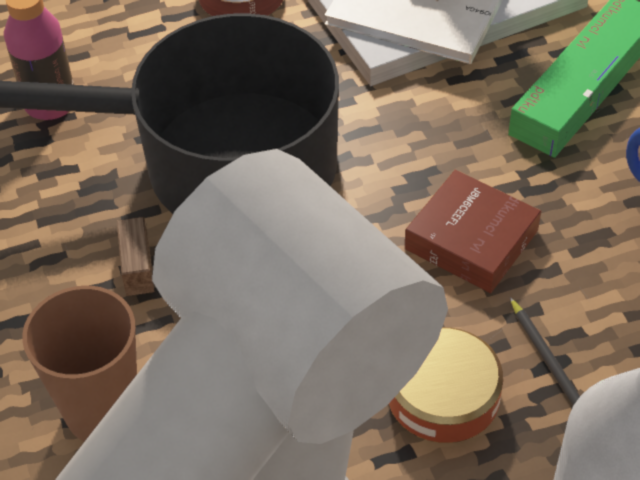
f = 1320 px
Query: depth from camera for the pen at 546,353
Reply in plain English.
Result: The distance from the camera to the pen at 546,353 is 101.2 centimeters.
Query: camera to point 567,1 distance pls
Reply in plain English.
Result: The depth at point 567,1 is 124.8 centimeters.
Query: Give me the range from the camera to the block at 135,256. Reply in plain English.
Result: The camera is separated from the block at 135,256 by 105.1 centimeters.
Query: From where this photo was taken, how far away is point 353,243? Reply in plain English.
Result: The camera sees point 353,243 at a depth of 56.1 centimeters.
Query: Does point 252,42 or the can at 452,390 sit farther from the camera? Reply in plain English.
Result: Of point 252,42 and the can at 452,390, the camera is farther from point 252,42.
